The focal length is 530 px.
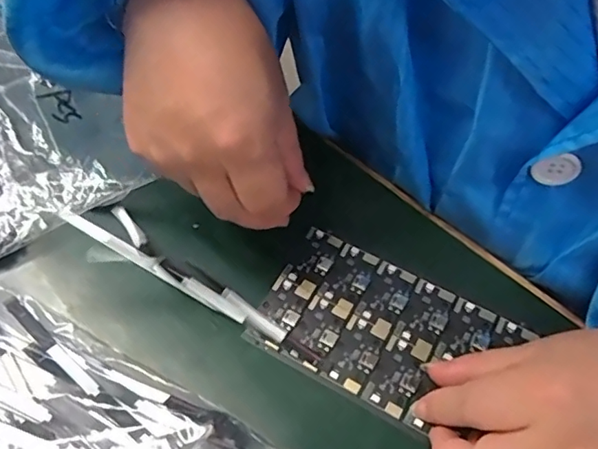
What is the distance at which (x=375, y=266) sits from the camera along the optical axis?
0.294 m

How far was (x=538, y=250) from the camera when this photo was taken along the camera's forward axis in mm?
271

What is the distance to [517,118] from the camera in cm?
22.2

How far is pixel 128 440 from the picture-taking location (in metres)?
0.235

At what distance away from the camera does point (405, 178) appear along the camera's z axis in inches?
12.08

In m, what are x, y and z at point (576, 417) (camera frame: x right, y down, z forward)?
(0.106, 0.074, 0.202)

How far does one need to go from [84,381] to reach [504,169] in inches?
8.89

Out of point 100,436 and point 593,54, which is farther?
point 100,436

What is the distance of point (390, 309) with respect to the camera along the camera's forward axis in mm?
280

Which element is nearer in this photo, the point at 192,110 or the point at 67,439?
the point at 192,110

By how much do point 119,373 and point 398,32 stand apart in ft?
0.672

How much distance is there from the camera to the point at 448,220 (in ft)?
0.993

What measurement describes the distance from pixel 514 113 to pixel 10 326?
0.261 meters

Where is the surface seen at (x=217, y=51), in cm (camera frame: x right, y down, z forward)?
(-3.2, -6.8, 20.7)

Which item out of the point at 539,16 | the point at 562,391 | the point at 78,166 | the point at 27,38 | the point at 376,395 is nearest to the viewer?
the point at 539,16

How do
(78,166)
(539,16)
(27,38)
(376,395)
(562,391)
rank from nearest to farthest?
(539,16), (562,391), (27,38), (376,395), (78,166)

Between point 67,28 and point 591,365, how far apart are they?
0.273 metres

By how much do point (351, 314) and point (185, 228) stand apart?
4.34 inches

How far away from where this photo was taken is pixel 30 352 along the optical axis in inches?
10.43

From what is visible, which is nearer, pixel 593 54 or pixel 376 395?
pixel 593 54

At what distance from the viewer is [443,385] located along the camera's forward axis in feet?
0.801

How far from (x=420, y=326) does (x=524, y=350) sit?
2.09 inches

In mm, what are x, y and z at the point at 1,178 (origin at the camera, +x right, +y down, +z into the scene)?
(-170, -27, 303)
